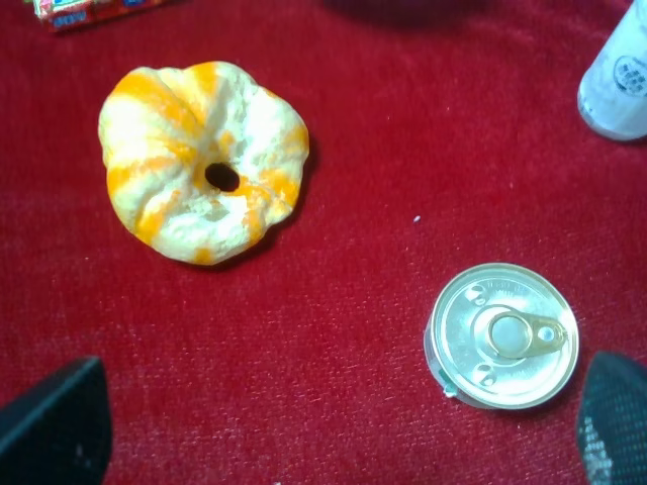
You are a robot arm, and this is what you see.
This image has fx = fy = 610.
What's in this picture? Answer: A red cloth with a cream and orange ring-shaped item, a small pull-tab tin, a partly visible white cylinder and a bit of colourful packaging, with dark gripper fingers at the lower corners.
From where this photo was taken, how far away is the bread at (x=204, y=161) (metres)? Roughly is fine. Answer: 0.31 metres.
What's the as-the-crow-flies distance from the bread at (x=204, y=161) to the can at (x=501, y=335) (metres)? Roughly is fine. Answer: 0.17 metres.
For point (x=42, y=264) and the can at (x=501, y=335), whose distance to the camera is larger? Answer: Point (x=42, y=264).
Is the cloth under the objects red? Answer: Yes, it's red
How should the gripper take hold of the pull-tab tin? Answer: Around its sides, clear of the tab
